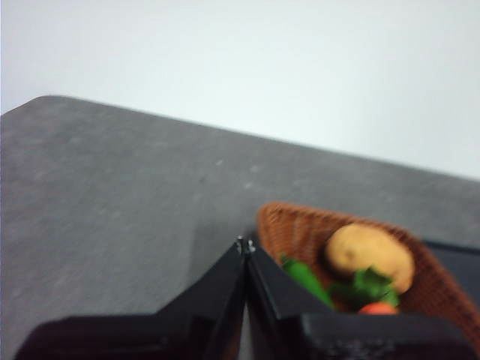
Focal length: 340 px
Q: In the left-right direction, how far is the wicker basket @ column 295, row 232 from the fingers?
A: right 6 centimeters
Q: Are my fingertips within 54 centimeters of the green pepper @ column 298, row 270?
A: yes
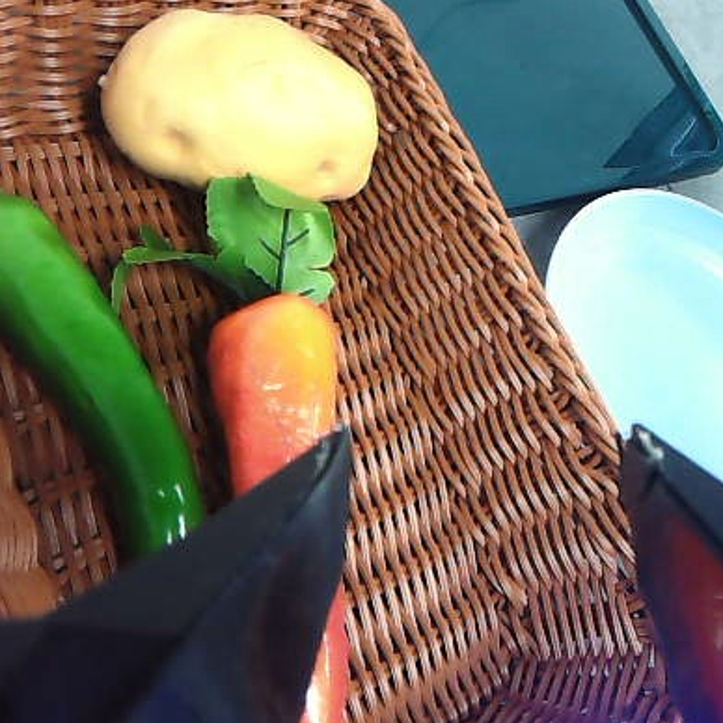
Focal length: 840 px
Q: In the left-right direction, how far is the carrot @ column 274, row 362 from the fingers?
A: left 6 centimeters
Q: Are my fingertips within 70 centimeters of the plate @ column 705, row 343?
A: yes
